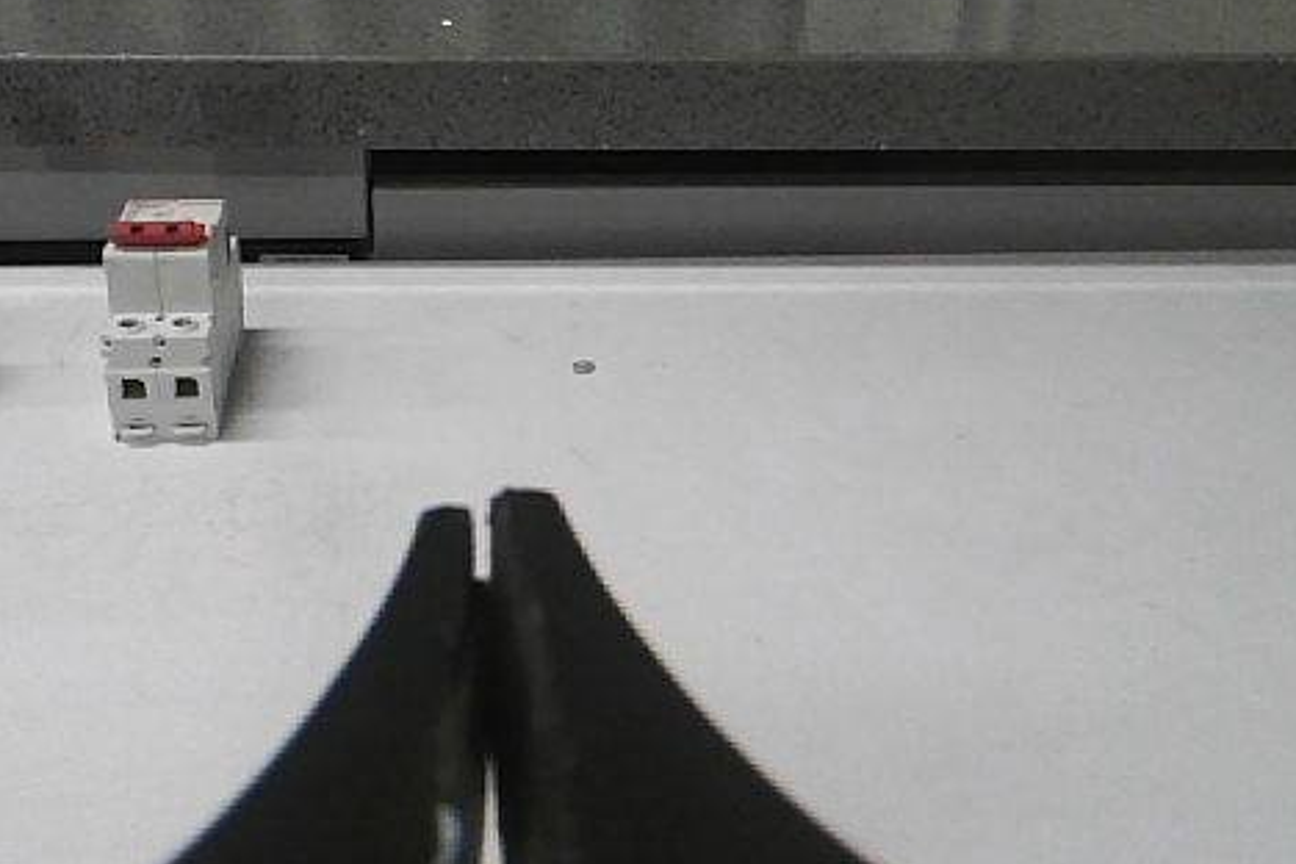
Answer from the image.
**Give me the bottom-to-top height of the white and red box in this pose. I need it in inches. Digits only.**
2.8

